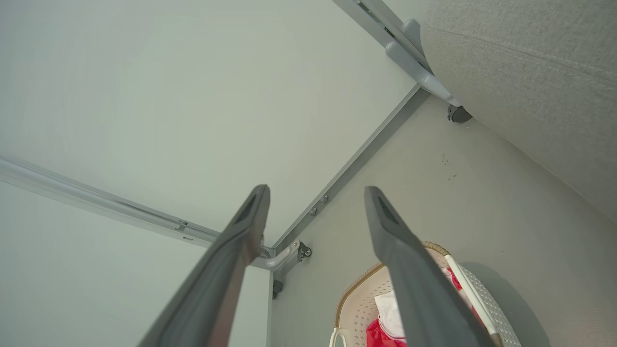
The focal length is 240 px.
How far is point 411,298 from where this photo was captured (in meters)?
0.065

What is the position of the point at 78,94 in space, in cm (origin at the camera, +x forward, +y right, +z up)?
(66.1, -66.6, 23.1)

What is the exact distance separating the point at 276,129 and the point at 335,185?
383 mm

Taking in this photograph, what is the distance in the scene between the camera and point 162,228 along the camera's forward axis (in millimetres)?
864

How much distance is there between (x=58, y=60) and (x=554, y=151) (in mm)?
1045

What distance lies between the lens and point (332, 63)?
26.81 inches

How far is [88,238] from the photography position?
703 millimetres

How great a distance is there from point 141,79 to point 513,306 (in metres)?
0.990

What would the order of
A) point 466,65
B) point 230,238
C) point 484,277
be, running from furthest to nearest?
point 484,277 → point 466,65 → point 230,238

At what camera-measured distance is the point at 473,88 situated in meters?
0.308

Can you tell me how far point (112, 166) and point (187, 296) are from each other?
99.1cm

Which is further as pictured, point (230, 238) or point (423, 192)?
point (423, 192)

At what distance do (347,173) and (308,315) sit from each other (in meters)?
0.545

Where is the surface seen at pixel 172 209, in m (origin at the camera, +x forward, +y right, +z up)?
(0.943, -0.540, -0.145)

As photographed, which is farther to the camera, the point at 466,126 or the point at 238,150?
the point at 238,150

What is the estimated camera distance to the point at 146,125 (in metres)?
0.737

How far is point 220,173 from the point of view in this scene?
866 mm

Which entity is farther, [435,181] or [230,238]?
[435,181]

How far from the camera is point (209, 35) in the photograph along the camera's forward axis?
0.619m

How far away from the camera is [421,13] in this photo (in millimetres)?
616

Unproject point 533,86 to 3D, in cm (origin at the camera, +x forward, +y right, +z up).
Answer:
(20.8, 20.9, 8.1)

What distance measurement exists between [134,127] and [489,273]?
3.261 feet

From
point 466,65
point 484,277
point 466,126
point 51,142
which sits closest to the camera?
point 466,65
